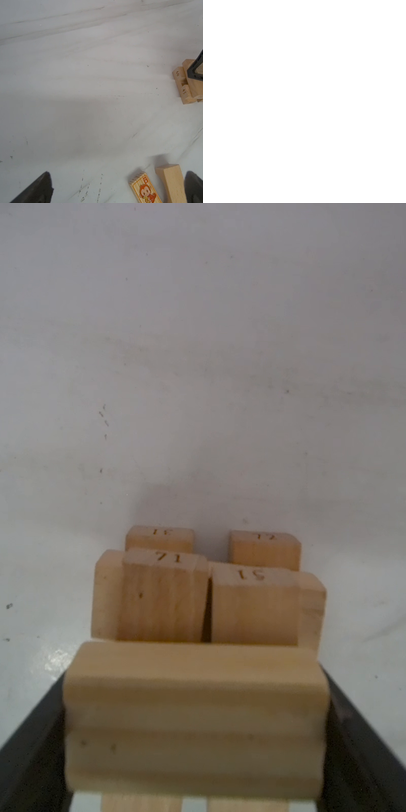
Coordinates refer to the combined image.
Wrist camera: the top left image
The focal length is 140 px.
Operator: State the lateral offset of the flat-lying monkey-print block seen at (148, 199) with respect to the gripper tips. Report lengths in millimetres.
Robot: 45 mm to the right.
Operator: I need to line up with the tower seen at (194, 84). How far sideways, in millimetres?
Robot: 145 mm to the right.
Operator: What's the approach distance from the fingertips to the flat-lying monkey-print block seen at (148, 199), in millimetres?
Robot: 57 mm.
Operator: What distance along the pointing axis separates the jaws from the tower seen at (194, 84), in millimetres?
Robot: 180 mm.
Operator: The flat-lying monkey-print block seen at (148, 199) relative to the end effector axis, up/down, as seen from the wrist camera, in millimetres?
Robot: 122 mm down.
